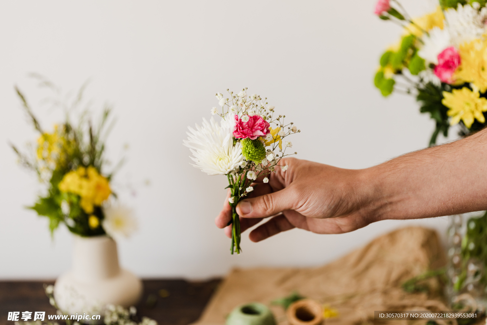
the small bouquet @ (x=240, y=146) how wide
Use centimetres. Something like 12.5 centimetres.
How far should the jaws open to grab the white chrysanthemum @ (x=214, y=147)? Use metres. 0.064 metres or so.
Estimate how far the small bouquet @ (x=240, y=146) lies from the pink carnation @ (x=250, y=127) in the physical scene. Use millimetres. roughly 24 millimetres
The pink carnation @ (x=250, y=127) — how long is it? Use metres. 0.039 metres or so.
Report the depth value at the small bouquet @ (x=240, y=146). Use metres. 0.574 metres, roughly.
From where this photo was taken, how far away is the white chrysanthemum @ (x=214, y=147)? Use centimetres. 57.9 centimetres or so.
